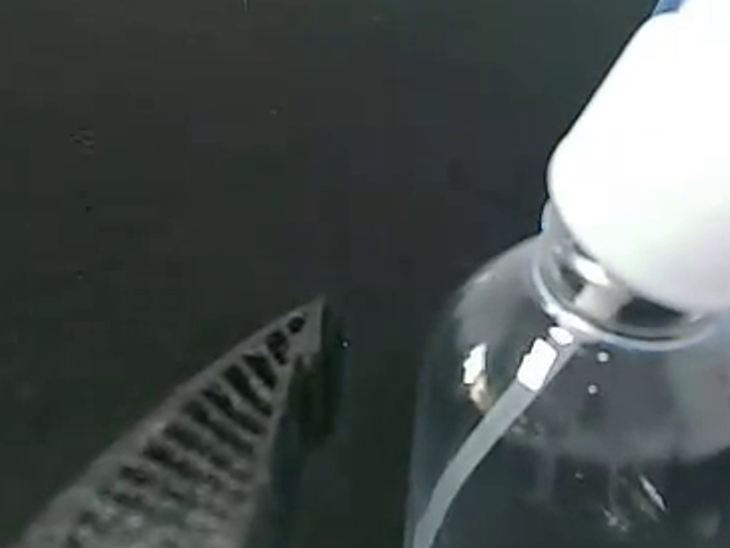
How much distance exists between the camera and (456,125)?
0.277 meters

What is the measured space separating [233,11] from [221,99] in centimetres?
5.4

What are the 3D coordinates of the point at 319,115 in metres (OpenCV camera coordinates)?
(-0.014, -0.049, 0.279)

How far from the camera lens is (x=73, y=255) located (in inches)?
9.16

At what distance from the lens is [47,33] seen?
0.303 meters

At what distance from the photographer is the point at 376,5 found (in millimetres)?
328

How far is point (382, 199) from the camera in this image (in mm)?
251

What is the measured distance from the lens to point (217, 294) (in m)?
0.225

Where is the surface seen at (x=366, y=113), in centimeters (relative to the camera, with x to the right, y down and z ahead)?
(0.0, -5.0, 28.0)

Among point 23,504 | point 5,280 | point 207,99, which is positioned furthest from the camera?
point 207,99

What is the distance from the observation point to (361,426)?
0.198 metres

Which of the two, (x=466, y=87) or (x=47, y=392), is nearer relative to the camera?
(x=47, y=392)

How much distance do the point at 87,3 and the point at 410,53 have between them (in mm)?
114

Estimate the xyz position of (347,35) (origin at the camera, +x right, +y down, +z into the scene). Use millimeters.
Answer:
(-6, -83, 313)

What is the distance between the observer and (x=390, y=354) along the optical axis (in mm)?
214

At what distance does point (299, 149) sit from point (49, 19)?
0.109m

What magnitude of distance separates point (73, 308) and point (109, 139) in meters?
0.065

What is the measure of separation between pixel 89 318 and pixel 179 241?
0.031 m

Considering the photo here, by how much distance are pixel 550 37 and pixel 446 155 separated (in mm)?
86

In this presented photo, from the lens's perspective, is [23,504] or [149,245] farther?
[149,245]

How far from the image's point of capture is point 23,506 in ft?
0.609

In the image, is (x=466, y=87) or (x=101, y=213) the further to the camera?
(x=466, y=87)

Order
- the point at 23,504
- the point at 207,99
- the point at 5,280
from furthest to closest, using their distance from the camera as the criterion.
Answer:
the point at 207,99, the point at 5,280, the point at 23,504
